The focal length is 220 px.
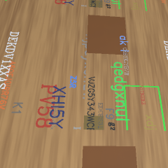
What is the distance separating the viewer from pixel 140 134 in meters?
0.25

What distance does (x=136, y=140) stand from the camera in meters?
0.24

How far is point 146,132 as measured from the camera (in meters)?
0.25

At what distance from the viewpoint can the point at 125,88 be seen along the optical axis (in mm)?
293

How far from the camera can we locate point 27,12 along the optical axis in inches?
15.42

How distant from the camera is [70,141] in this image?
0.807ft

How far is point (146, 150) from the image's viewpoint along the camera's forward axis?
235 millimetres

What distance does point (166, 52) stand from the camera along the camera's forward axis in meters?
0.34
